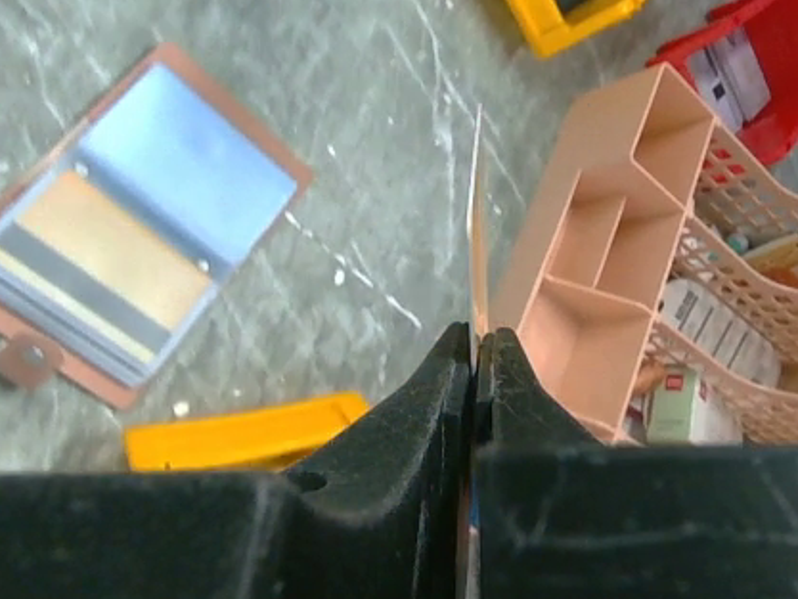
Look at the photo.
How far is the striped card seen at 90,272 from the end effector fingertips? 28 cm
